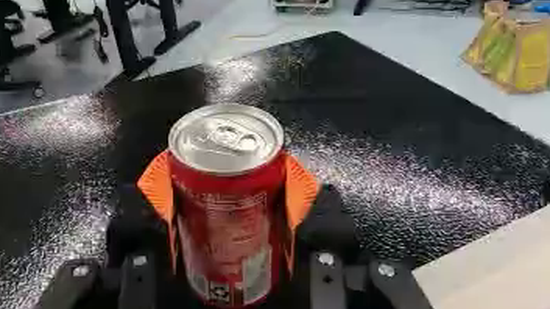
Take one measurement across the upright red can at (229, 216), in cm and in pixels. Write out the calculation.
True size ~ 10.8 cm
Edge pixels: (223, 103), (235, 307)
Size in the image = sqrt((235 - 223)**2 + (307 - 103)**2) = 204 px
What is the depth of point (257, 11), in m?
3.117
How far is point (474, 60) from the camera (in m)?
2.031
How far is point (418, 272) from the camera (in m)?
0.218
